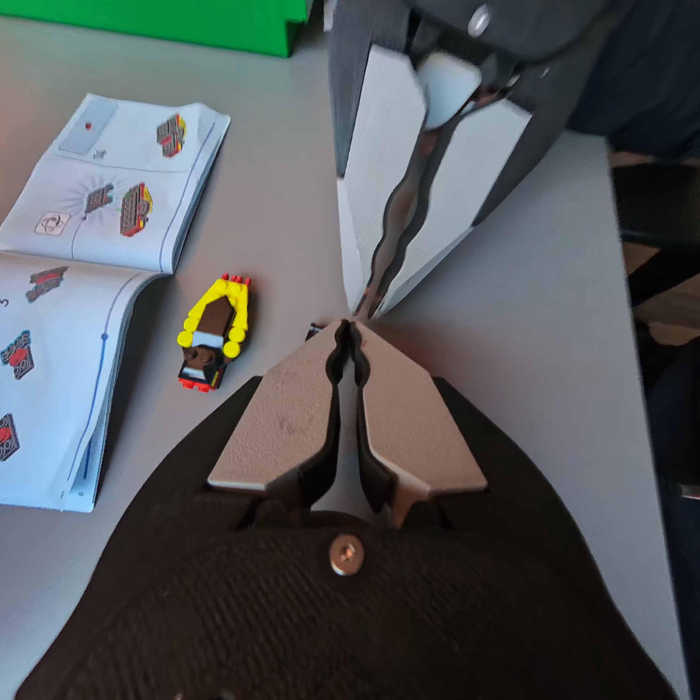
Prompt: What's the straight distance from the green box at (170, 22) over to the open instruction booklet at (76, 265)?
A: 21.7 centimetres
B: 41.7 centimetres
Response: A

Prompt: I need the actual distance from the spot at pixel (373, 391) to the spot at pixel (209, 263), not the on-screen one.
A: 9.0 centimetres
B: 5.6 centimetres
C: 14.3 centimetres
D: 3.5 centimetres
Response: C

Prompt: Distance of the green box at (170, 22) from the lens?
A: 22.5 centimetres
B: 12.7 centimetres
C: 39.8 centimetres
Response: A

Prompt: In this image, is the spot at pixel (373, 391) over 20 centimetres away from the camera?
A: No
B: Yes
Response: A

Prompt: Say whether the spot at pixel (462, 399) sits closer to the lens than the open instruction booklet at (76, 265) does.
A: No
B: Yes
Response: B

